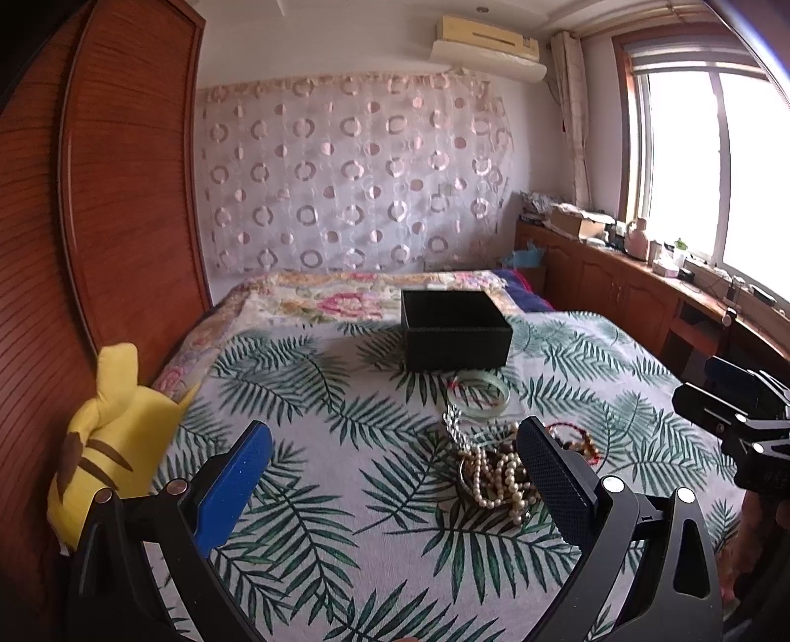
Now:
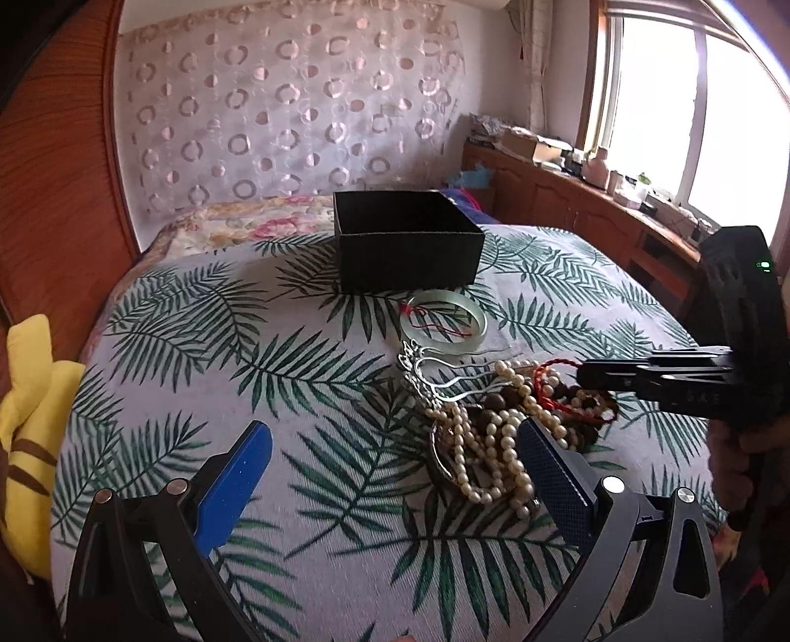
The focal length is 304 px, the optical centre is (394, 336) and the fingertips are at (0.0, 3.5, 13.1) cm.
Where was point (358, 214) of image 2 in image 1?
[421, 311]
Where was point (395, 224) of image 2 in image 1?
[449, 320]
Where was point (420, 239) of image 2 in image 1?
[465, 334]
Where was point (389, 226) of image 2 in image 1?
[444, 319]
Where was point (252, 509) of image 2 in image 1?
[334, 503]
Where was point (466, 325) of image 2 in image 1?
[495, 397]
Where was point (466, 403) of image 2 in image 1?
[486, 448]
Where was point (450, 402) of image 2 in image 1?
[475, 446]
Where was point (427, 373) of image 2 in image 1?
[462, 429]
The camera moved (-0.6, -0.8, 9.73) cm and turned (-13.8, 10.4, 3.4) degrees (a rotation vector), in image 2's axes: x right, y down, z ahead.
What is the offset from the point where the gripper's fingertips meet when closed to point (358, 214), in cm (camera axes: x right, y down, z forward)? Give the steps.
Match in image 1: (421, 311)
Lens distortion: too large to triangulate
Depth ≈ 32.6 cm
Right of the camera ≈ -4.1 cm
Down from the camera ≈ -13.9 cm
From the fingertips = (right, down, depth) - fingertips = (-4.1, -13.9, 32.6) - (0.0, 3.5, 13.1) = (-4.1, -17.4, 19.5) cm
Is that point where the fingertips would close? no
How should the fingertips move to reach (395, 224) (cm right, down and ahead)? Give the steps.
Match in image 1: (449, 320)
Lens distortion: too large to triangulate
Depth ≈ 34.1 cm
Right of the camera ≈ 0.2 cm
Down from the camera ≈ -13.1 cm
From the fingertips = (right, down, depth) - fingertips = (0.2, -13.1, 34.1) - (0.0, 3.5, 13.1) = (0.2, -16.6, 21.0) cm
Is that point where the fingertips would close? no
